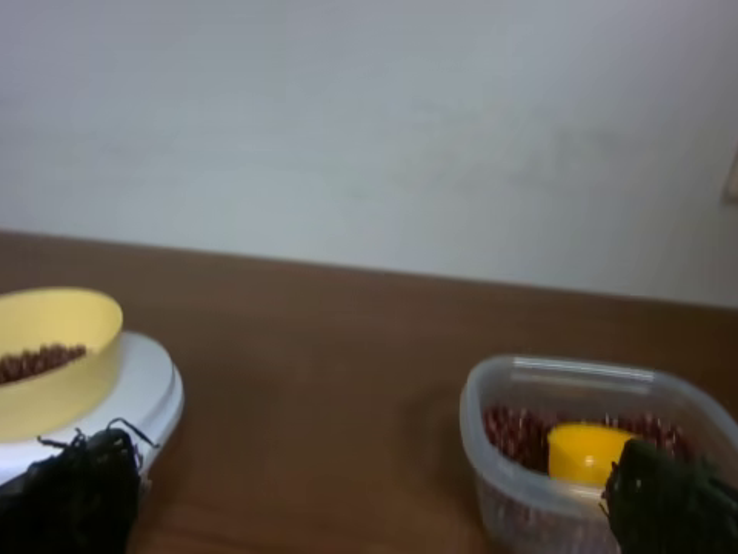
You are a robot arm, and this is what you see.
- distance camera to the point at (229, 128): 59.3 centimetres
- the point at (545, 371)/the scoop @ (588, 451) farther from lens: The point at (545, 371)
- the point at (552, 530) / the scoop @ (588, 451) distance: 4.8 centimetres
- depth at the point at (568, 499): 24.1 centimetres
